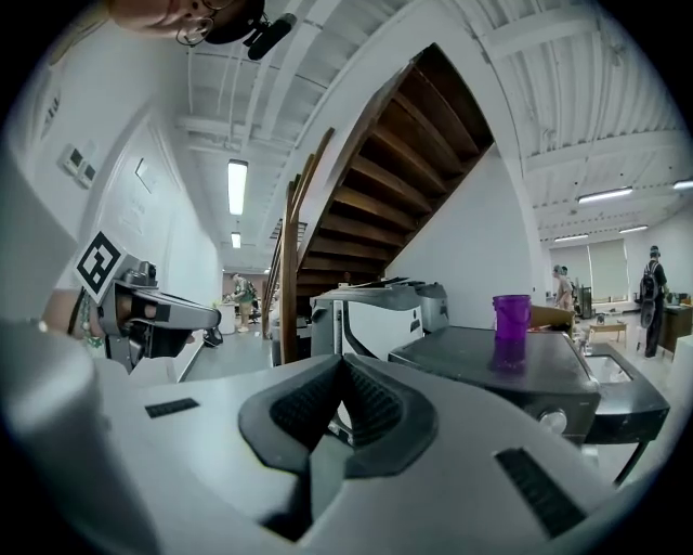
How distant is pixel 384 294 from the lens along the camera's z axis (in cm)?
82.7

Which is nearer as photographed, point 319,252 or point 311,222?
point 311,222

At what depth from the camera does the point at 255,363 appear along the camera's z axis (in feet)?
6.444

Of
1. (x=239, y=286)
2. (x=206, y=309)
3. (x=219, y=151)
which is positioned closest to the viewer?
(x=206, y=309)

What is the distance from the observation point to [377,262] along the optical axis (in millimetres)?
2316

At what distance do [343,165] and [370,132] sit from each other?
284mm

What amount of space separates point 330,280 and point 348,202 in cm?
108.0

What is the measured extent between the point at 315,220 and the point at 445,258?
140.4 cm

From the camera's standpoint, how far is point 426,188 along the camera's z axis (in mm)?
1493

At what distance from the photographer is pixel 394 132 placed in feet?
3.266

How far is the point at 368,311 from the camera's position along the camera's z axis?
0.798 meters

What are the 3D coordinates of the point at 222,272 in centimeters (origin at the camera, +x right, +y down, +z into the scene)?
(-381.6, -6.6, 426.3)

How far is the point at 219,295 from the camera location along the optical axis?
4070 millimetres

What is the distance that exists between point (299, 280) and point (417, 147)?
70.71 inches

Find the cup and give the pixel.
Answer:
(512, 318)

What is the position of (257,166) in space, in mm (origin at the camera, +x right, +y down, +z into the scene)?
(-1133, -1353, 1666)

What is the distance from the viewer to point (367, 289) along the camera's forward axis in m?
0.890

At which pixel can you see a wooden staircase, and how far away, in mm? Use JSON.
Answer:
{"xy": [368, 164], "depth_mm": 1135}

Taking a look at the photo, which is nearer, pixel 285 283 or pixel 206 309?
pixel 206 309

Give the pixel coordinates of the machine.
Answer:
(510, 374)
